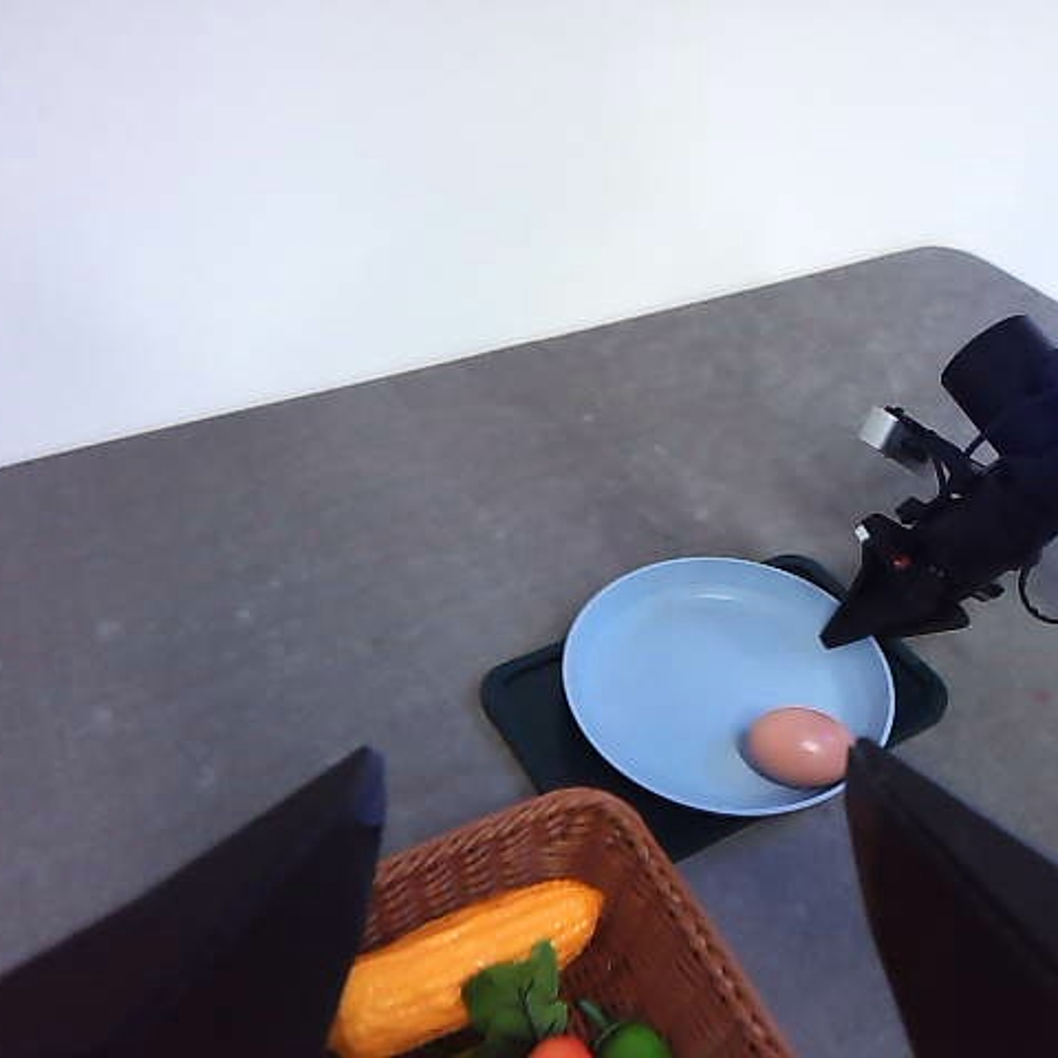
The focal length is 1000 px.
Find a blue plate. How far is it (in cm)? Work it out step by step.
Pixel: (686, 649)
Edge pixels: (565, 645), (890, 726)
Apparent size = √((890 - 565)² + (726 - 645)²) = 335 px
True size ≈ 20.8 cm
Depth = focal length × true size / apparent size = 1000 × 20.8 / 335 = 62.1 cm
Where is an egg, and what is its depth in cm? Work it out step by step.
Pixel: (794, 743)
Edge pixels: (786, 782), (808, 708)
Apparent size = √((808 - 786)² + (782 - 708)²) = 77 px
True size ≈ 4.7 cm
Depth = focal length × true size / apparent size = 1000 × 4.7 / 77 = 61.0 cm
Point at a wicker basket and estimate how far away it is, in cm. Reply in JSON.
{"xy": [657, 964], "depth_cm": 47.1}
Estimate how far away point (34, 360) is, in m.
0.727
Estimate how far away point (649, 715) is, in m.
0.625
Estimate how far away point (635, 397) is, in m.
0.904
